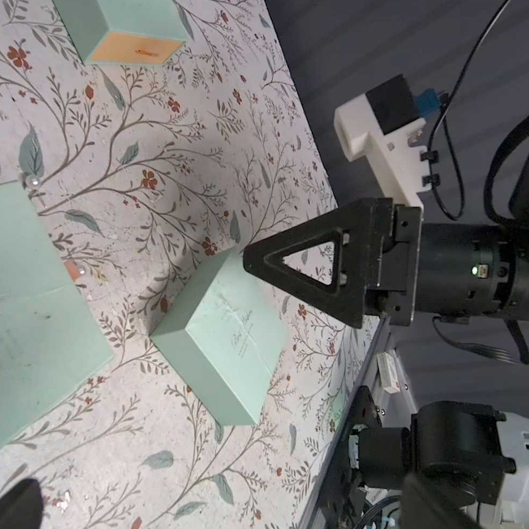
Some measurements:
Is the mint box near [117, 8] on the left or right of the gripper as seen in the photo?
left

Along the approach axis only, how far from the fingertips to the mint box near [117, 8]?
23.9 centimeters

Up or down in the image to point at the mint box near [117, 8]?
up

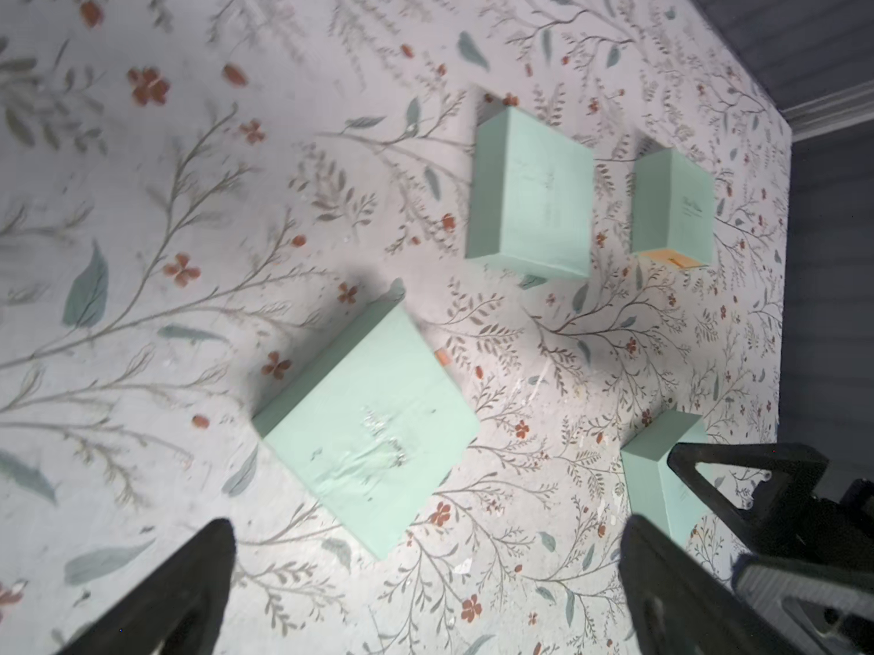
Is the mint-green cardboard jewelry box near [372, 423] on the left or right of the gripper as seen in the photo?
left

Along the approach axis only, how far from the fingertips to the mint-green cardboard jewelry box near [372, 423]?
9.5 centimeters

